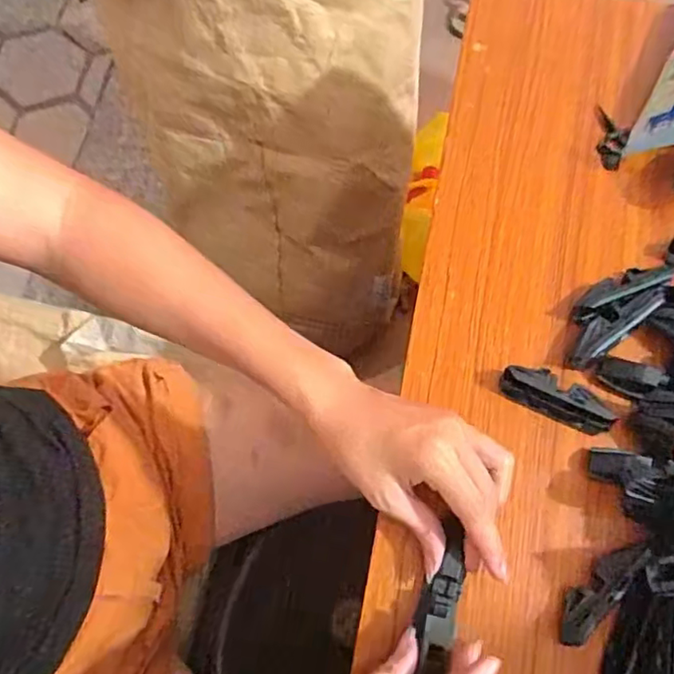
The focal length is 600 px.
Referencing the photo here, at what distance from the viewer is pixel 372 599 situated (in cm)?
32.8

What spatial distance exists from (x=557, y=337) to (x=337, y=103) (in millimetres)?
404

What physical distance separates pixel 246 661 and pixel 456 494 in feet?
1.682

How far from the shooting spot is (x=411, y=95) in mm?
717

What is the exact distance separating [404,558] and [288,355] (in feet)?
0.445

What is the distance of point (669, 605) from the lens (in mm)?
280

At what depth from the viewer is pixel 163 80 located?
29.78 inches

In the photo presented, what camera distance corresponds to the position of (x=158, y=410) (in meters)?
0.548

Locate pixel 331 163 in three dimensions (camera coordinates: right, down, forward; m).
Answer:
(-0.002, -0.193, 0.712)

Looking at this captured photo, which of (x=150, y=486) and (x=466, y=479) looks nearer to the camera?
(x=466, y=479)

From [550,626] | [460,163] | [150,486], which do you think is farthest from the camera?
[150,486]

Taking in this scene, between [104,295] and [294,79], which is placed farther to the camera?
[294,79]

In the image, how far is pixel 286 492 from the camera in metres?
0.530

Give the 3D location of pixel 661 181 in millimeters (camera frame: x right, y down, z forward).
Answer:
(230, -108, 413)

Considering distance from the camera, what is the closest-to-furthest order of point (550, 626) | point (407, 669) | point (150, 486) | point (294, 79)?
1. point (407, 669)
2. point (550, 626)
3. point (150, 486)
4. point (294, 79)

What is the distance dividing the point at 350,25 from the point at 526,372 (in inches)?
17.09

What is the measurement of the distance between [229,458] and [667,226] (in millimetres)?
388

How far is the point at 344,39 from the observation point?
24.90 inches

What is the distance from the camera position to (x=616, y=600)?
0.969 feet

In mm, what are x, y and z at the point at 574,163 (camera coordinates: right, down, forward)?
(170, -121, 423)

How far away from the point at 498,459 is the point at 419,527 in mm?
59

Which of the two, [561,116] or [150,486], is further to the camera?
[150,486]

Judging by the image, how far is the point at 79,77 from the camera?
1371 mm
